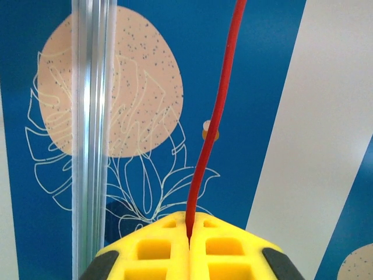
- far object the point at (x=22, y=163) vs the point at (x=127, y=149): The point at (x=127, y=149)
- the point at (x=325, y=253) distance from lens: 35 cm
- viewer distance to the point at (x=346, y=194): 32 cm
- sensor-to-point at (x=41, y=114) distance: 29 cm
- lens-to-point at (x=359, y=162) distance: 31 cm
- the point at (x=0, y=86) depth value: 23 cm
- the point at (x=359, y=162) ↔ the point at (x=325, y=253) distance: 15 cm
